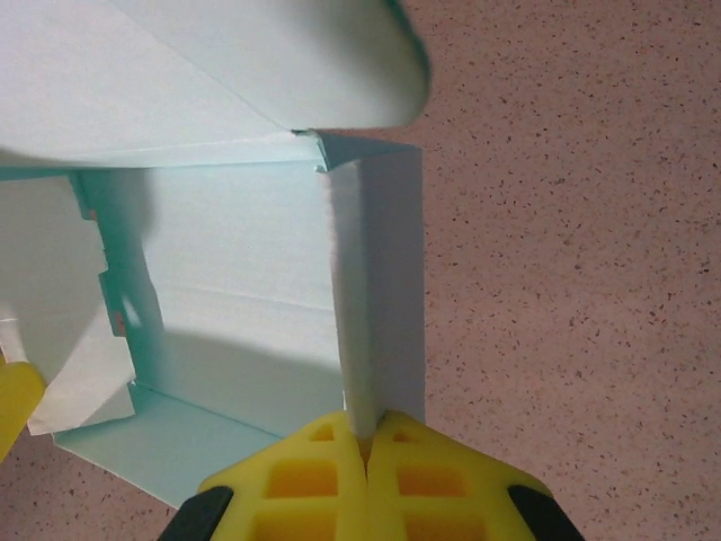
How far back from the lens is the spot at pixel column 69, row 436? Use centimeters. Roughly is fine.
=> Approximately 17 cm.
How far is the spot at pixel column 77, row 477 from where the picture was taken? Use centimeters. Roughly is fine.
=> Approximately 30 cm.
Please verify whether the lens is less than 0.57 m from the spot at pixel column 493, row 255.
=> Yes.
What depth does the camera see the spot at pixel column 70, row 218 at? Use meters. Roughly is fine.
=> Approximately 0.16 m.
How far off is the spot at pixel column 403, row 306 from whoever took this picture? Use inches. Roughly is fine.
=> Approximately 4 in.
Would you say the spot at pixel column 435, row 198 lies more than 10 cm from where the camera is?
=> Yes.
